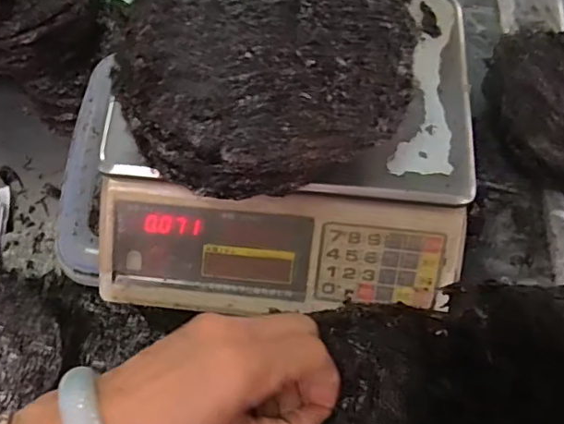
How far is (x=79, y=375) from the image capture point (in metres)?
0.244

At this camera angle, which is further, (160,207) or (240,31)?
(160,207)

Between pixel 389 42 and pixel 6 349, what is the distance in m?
0.464

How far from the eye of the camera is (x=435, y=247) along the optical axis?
1.600 feet

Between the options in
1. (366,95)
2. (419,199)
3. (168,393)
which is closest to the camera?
(168,393)

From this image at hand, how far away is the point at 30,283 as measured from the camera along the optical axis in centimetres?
63.8

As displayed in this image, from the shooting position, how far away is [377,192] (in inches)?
18.28

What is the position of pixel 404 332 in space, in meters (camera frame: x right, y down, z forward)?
(0.067, 0.066, 0.300)

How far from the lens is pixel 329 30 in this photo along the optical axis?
0.403 meters

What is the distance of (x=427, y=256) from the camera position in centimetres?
49.0

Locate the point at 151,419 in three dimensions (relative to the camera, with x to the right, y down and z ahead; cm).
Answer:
(-5.5, 8.8, 22.0)

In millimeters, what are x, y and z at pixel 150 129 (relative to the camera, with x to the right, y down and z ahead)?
(-103, -64, 408)

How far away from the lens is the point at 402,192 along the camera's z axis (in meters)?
0.458

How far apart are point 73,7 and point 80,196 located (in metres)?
0.278

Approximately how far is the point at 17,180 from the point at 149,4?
0.442 meters

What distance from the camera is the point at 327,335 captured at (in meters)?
0.299

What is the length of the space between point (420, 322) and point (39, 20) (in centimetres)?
59.9

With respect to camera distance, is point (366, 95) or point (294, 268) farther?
point (294, 268)

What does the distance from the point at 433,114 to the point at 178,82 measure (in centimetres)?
23.8

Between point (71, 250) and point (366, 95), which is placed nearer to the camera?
point (366, 95)

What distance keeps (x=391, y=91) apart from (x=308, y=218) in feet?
0.439

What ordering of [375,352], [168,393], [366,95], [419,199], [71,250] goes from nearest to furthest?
[168,393] < [375,352] < [366,95] < [419,199] < [71,250]

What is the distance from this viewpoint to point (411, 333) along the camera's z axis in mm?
301
